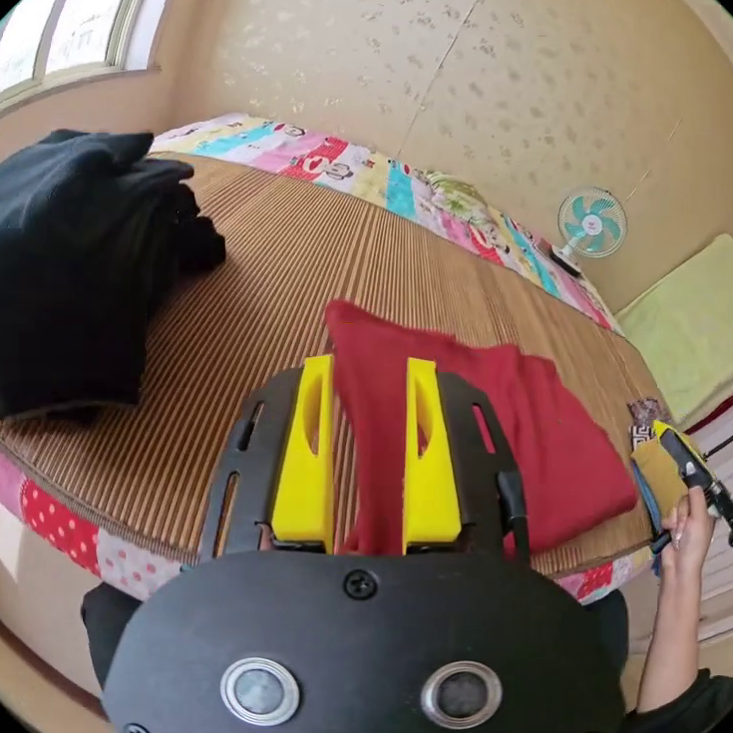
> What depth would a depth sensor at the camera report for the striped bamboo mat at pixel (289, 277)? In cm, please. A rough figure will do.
The camera is 43 cm from the striped bamboo mat at pixel (289, 277).
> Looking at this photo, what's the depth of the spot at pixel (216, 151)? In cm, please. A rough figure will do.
Somewhere near 70 cm.
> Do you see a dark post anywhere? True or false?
False.
